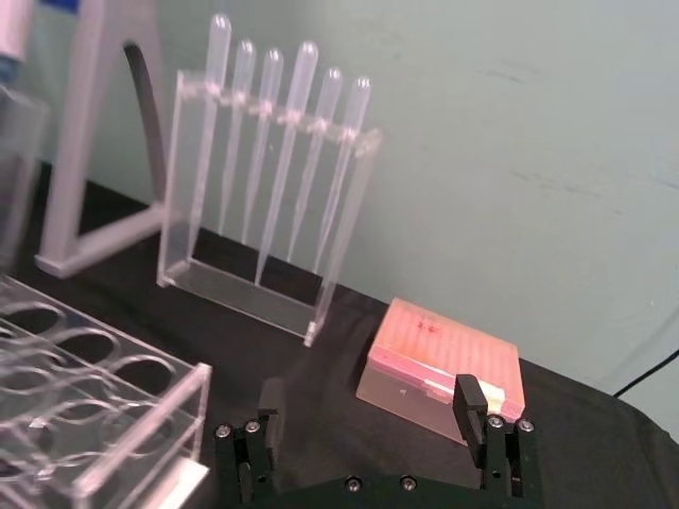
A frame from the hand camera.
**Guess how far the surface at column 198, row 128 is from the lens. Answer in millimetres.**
The surface at column 198, row 128 sits about 341mm away.

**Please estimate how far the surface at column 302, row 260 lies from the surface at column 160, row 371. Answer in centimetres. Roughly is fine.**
~56cm

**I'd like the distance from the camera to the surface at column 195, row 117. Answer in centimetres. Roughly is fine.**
Roughly 33cm from the viewpoint.

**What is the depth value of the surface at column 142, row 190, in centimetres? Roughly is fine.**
I'd estimate 91cm.

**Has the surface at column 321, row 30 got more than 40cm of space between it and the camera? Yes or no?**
Yes.

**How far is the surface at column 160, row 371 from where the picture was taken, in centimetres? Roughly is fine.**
The depth is 30cm.

